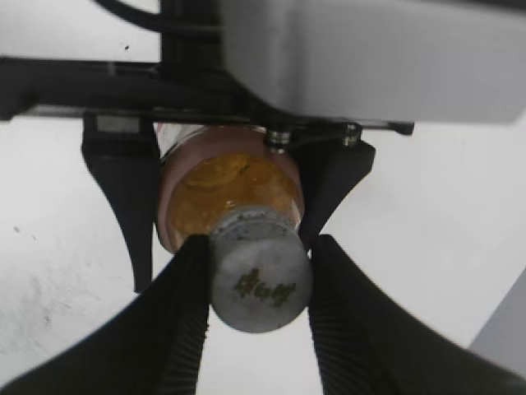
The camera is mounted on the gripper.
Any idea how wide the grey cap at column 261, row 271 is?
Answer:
2.5 cm
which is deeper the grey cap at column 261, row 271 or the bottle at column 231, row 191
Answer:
the bottle
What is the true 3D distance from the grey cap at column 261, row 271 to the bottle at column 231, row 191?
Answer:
3.8 cm
